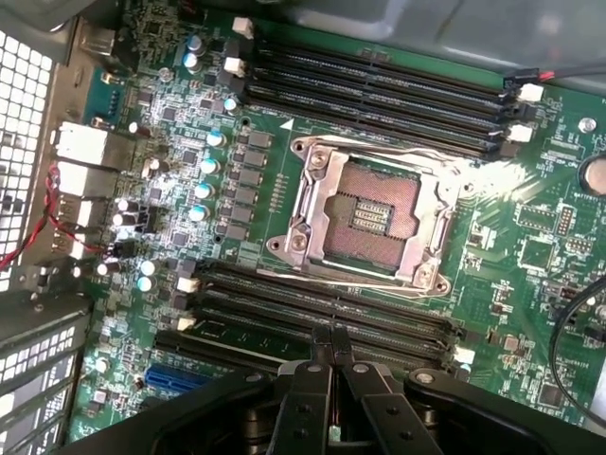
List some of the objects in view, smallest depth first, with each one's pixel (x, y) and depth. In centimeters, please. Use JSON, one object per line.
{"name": "black cable", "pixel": [599, 285], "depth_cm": 17.3}
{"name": "red and black wire", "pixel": [53, 177], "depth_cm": 18.3}
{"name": "black cable", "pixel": [517, 78], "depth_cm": 18.6}
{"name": "green motherboard", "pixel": [526, 234], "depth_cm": 19.8}

